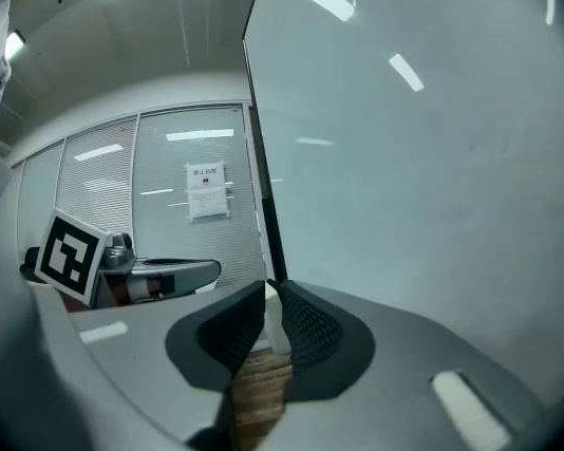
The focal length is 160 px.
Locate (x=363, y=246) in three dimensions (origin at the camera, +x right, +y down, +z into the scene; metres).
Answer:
(0.074, 0.020, 0.136)

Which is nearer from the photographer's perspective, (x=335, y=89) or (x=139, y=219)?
(x=335, y=89)

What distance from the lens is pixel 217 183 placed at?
119.7 centimetres

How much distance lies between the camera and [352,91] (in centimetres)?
10.0

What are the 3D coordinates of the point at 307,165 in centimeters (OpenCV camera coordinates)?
(3.2, -7.4, 18.7)

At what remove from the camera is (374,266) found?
0.423ft

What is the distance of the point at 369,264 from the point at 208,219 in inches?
48.68

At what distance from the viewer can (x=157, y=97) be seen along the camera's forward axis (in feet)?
3.33

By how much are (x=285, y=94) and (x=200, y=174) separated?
119.4 cm

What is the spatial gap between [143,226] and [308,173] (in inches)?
55.24

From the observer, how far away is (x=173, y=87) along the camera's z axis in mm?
1055

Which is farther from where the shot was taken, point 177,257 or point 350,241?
point 177,257

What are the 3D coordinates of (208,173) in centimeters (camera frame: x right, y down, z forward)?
(-59.7, -41.2, 117.7)

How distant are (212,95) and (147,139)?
75.6cm

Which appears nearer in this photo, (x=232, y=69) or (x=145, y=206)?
(x=145, y=206)

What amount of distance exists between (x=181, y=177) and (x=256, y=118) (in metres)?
1.11

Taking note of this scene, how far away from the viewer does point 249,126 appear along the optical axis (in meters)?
1.29

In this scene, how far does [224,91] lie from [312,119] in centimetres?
172.3

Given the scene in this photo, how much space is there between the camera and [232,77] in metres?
1.24

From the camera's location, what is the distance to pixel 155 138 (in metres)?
1.04

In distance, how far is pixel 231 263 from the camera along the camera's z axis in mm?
1228
